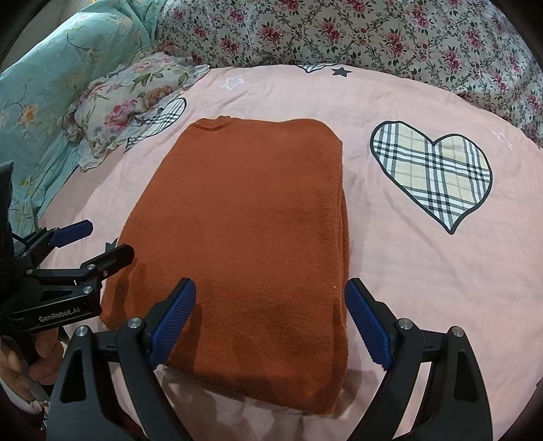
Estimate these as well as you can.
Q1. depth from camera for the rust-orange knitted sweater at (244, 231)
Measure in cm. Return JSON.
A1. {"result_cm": 16.1}

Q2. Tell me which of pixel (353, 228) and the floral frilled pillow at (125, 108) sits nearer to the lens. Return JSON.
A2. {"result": "pixel (353, 228)"}

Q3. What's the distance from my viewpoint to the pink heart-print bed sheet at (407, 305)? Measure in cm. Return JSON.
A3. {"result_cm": 13.3}

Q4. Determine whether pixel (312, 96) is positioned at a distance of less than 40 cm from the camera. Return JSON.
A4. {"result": true}

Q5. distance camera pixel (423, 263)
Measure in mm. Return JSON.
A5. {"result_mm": 148}

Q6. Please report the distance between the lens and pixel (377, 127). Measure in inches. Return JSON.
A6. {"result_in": 9.9}

